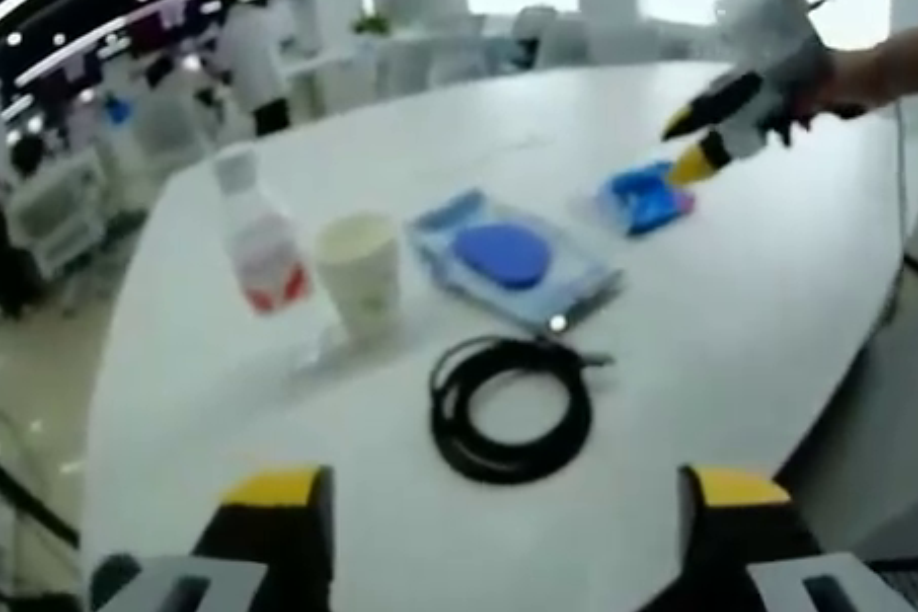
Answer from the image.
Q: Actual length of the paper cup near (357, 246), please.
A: Roughly 10.1 cm.
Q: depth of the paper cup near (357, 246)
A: Roughly 30.0 cm.
